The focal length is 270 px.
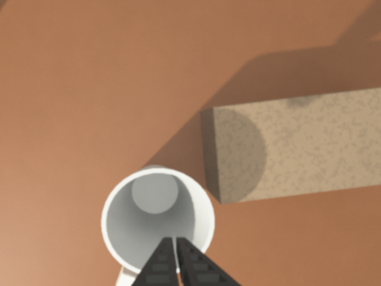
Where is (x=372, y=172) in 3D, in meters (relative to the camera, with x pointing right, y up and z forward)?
(0.160, -0.029, 0.265)

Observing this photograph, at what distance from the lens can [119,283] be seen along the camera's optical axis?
269 mm

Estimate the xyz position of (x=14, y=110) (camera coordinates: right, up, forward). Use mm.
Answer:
(-185, 34, 270)

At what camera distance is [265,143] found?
0.813 ft

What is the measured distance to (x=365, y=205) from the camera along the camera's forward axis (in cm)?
33.8

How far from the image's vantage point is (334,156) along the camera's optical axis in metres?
0.258

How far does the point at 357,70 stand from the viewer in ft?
1.070

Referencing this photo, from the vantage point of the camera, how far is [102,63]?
283 mm

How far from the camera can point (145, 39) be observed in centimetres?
28.9

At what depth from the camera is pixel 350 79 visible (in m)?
0.325

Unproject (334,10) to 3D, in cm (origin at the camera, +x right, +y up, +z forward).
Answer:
(14.3, 13.2, 31.8)

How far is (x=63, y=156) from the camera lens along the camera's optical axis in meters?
0.280
